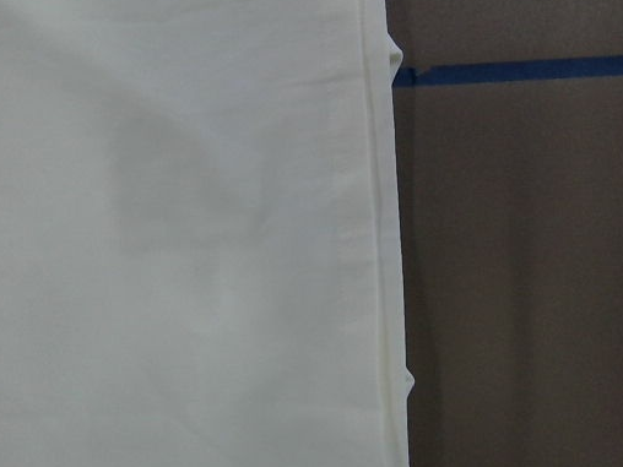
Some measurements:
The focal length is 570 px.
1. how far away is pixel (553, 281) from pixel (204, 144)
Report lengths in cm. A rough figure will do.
19
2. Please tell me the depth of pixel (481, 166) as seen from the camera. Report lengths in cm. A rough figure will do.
28
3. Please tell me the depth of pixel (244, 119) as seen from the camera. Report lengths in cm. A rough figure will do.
30
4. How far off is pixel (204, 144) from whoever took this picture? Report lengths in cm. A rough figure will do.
30
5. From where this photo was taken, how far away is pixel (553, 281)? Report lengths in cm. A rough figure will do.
27
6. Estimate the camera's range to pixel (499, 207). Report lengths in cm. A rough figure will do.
28
